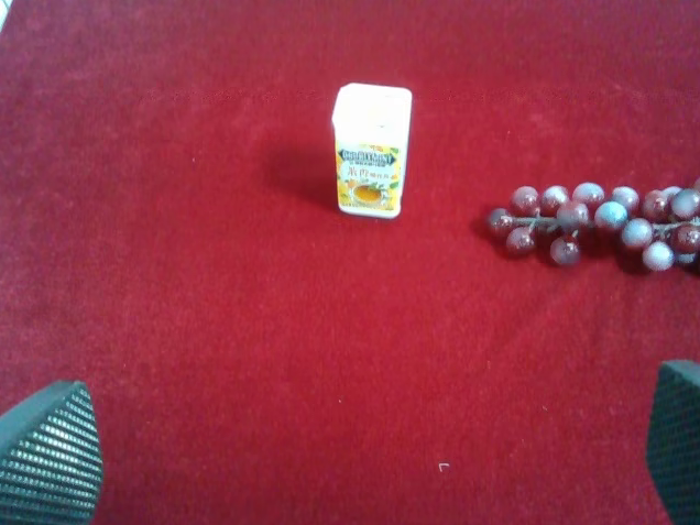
When you look at this picture and think about how far things are from the camera, which would you say is nearer, pixel (x=241, y=419) or pixel (x=431, y=156)?
Pixel (x=241, y=419) is the nearer one.
Is pixel (x=175, y=481) or is pixel (x=227, y=62) the farther one from the camera?
I'd go with pixel (x=227, y=62).
I'd like the distance from the camera to pixel (x=167, y=271). (Unit: inches)
Somewhere near 16.9 inches.
